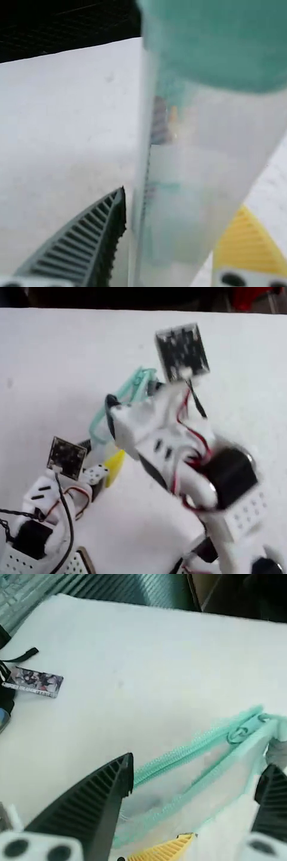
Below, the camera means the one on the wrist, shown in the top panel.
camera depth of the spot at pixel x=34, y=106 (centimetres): 35
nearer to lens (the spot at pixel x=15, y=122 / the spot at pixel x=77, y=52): spot at pixel x=15, y=122
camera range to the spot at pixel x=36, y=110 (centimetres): 35
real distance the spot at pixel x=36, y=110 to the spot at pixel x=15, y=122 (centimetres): 3
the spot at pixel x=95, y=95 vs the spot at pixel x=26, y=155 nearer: spot at pixel x=26, y=155
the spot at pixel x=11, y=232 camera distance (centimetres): 24
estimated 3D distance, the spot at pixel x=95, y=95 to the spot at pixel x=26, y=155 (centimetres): 12
